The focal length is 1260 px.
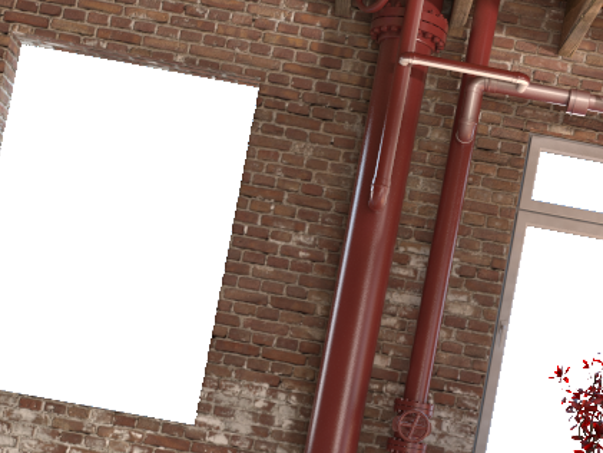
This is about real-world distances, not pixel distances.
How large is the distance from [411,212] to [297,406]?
1.15m

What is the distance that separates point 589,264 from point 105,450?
8.73 feet

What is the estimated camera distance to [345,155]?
258 inches

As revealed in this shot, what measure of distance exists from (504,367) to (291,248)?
49.7 inches

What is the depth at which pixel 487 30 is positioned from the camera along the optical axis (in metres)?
6.39

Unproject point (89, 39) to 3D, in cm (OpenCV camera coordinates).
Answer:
(-108, -94, 668)

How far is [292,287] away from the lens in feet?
21.2

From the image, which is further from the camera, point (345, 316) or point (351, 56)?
point (351, 56)

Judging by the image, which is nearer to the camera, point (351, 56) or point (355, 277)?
point (355, 277)

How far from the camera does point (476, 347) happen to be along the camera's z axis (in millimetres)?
6386

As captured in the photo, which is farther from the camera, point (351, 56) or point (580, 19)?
point (351, 56)

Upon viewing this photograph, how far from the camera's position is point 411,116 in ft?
20.7

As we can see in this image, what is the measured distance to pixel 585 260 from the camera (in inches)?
257

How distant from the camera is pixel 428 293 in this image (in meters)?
6.19

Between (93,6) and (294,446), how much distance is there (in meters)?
2.48

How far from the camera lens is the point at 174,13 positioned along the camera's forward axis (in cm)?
669

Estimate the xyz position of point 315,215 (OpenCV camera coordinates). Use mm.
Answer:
(74, -50, 6507)

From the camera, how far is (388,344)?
6.40 metres

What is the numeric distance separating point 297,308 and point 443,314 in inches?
29.4

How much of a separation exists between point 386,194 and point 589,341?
1.38 m

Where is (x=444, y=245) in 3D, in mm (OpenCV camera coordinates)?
(705, 97, 6221)
